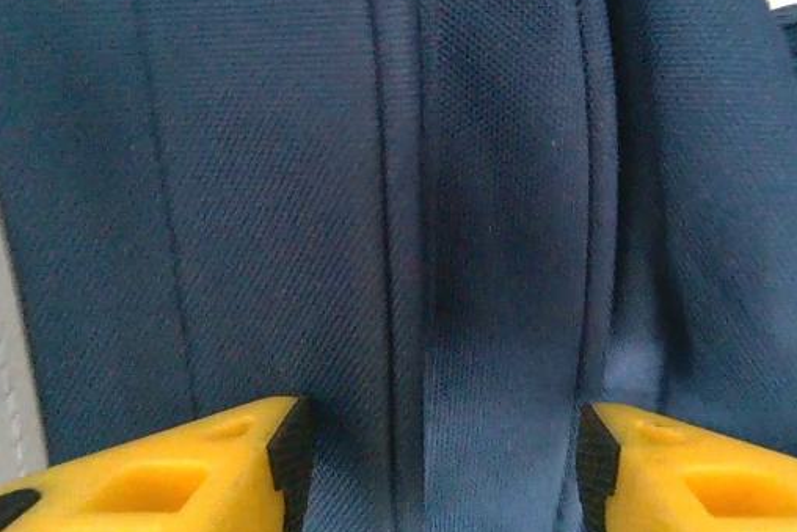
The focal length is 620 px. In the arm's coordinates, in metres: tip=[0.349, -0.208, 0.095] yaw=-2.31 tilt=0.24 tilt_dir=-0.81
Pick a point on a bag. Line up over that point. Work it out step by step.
Bag: at (427, 129)
Where the gripper would land: (444, 402)
Offset right in the picture ~ -0.003 m
Offset up in the picture ~ 0.045 m
Picture right, in the arm's axes = (cos(yaw), sin(yaw)) = (cos(-2.31), sin(-2.31)) = (-0.674, -0.739)
Picture up, in the arm's axes = (-sin(yaw), cos(yaw)) = (0.739, -0.674)
Move = offset right * picture right + offset up * picture up = -0.003 * (-0.674, -0.739) + 0.045 * (0.739, -0.674) = (0.035, -0.028) m
New position = tip + move = (0.349, -0.208) + (0.035, -0.028) = (0.384, -0.236) m
Distance to move = sqrt(0.035**2 + (-0.028)**2) = 0.045 m
Lined up before moving (within 0.02 m)? 0.045 >= 0.02, so no
